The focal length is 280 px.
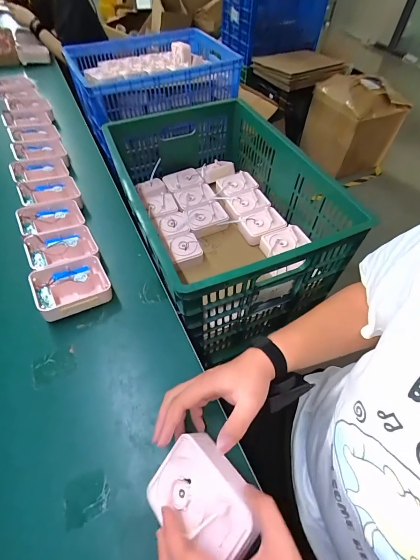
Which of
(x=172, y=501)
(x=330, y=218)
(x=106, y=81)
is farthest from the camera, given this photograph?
(x=106, y=81)

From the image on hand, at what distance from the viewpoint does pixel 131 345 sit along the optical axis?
51.1cm

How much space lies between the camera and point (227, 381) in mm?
375

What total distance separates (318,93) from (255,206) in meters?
1.438

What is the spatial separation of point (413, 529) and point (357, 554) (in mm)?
112

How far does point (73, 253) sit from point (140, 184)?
48.1cm

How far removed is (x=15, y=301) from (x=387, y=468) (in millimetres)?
626

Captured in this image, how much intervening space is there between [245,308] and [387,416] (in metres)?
0.389

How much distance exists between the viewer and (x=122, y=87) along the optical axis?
1017 millimetres

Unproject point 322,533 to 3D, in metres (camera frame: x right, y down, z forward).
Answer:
(0.167, 0.377, 0.420)

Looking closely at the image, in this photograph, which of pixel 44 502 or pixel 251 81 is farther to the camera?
pixel 251 81

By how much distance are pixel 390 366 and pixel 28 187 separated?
0.801 m

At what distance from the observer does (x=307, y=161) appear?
28.55 inches

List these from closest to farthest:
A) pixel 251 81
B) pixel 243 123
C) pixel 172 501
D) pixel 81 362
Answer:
pixel 172 501 < pixel 81 362 < pixel 243 123 < pixel 251 81

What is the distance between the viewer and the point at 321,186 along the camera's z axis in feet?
2.372

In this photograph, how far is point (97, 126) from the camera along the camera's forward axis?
112.0 cm

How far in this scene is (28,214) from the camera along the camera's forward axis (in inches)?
24.58

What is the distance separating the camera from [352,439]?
33.5cm

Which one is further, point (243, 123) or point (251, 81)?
point (251, 81)

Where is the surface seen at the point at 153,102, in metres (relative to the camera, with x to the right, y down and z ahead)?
(-0.222, -0.695, 1.112)

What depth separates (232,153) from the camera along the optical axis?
1.106 meters

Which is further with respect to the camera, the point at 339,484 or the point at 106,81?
the point at 106,81

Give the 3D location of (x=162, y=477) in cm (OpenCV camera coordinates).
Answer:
(-6.0, 24.8, 35.5)
